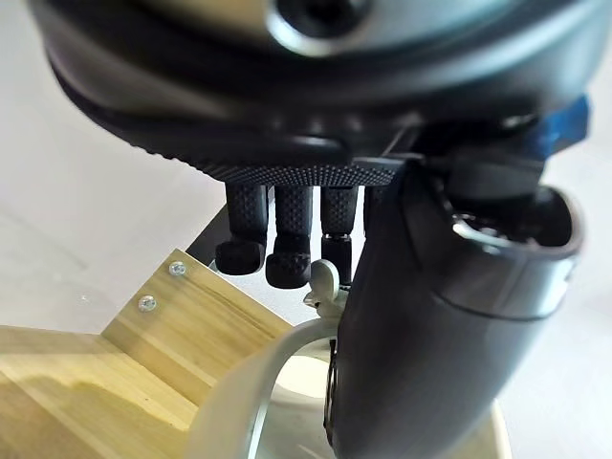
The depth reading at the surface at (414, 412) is six centimetres.
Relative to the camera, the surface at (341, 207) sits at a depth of thirteen centimetres.
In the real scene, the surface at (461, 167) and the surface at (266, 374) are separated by eight centimetres, point to point.
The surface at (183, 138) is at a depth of six centimetres.
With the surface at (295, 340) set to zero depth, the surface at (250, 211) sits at three centimetres.
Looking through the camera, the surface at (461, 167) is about five centimetres away.
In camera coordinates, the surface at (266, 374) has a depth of nine centimetres.
